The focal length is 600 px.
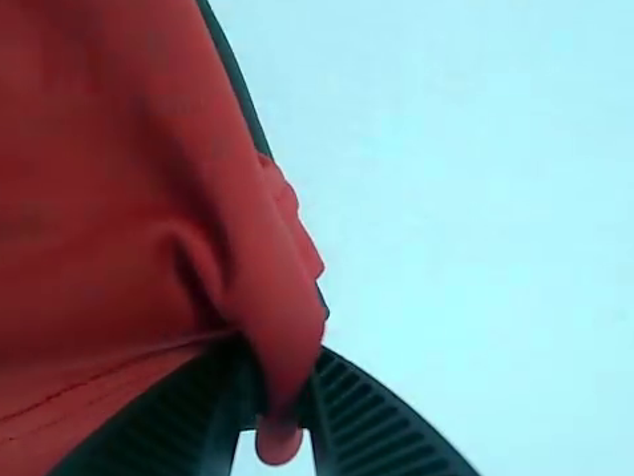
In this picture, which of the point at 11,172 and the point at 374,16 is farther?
the point at 374,16

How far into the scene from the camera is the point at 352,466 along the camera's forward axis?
0.307ft

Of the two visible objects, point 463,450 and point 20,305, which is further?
point 463,450

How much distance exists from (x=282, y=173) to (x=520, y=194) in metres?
0.08

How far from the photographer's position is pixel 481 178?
20.7cm

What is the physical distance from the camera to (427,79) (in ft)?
0.65

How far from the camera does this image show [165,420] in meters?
0.10

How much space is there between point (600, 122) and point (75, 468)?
19.7 centimetres

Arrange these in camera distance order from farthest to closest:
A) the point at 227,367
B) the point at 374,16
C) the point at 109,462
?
the point at 374,16 > the point at 227,367 > the point at 109,462

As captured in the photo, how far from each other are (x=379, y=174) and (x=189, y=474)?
131 millimetres

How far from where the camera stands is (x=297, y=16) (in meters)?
0.19

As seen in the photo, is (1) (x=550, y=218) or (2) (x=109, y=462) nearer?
(2) (x=109, y=462)

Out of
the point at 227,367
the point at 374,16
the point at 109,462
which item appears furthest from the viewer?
the point at 374,16

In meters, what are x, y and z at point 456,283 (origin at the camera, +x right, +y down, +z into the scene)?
(0.049, 0.016, 0.211)

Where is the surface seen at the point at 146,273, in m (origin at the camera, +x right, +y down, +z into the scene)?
(-0.039, 0.008, 0.136)

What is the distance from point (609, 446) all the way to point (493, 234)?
3.90 inches

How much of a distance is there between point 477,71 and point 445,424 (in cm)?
12.5

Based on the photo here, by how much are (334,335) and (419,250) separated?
0.04 m

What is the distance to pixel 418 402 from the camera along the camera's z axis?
21.5 cm

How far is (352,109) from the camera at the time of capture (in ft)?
0.64

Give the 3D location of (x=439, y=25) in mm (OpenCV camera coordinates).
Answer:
(39, -68, 197)

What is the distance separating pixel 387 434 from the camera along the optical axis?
10.0 centimetres

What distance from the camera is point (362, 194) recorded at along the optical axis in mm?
200
